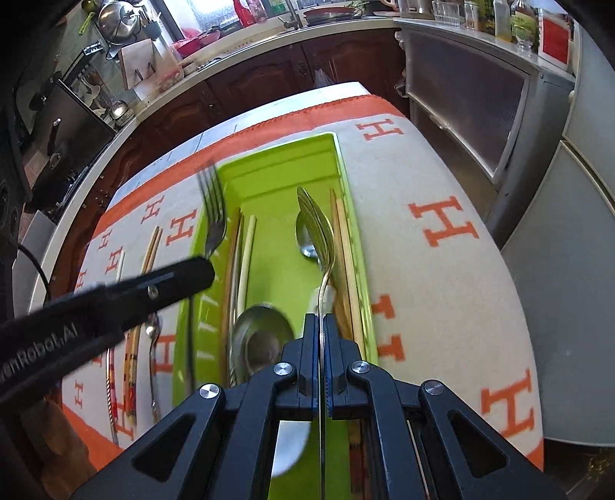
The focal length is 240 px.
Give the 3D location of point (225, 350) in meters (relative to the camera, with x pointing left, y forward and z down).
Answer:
(0.067, 0.153, 0.062)

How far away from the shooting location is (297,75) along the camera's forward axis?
658 millimetres

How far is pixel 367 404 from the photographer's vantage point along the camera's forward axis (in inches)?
2.57

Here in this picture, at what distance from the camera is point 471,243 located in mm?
151

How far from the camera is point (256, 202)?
0.738ft

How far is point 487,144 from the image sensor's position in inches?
15.59

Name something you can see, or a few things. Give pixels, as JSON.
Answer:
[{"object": "fork", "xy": [212, 215]}, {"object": "large steel spoon", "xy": [313, 231]}]

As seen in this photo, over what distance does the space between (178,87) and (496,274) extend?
41.14 inches

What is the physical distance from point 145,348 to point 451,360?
10.50 inches

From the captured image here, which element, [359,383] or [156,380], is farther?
[156,380]

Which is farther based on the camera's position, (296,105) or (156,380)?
(296,105)

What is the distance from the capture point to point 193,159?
0.335m

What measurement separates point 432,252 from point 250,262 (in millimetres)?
144

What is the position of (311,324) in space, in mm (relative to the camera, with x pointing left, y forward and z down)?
(3, 107, 28)

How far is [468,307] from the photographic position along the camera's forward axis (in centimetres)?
13.2

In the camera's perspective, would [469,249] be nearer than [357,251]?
No

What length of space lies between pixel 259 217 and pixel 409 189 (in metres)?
0.139

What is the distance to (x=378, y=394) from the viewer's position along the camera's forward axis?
0.064 meters
